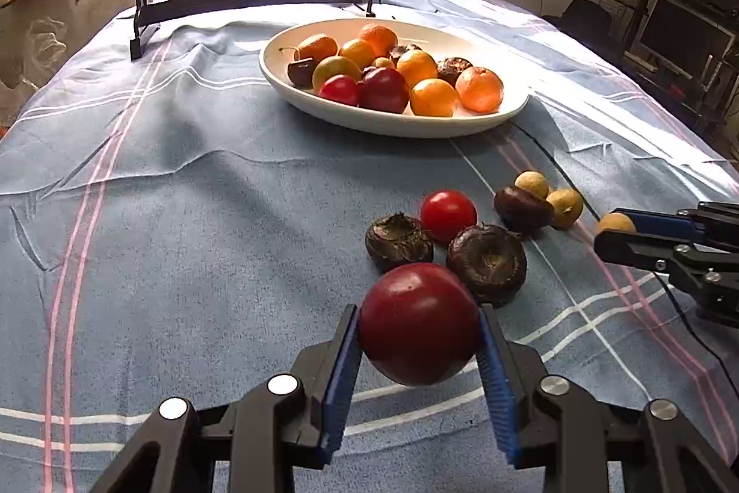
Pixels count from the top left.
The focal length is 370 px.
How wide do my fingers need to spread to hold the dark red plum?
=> Roughly 3.6 centimeters
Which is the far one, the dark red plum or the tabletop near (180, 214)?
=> The tabletop
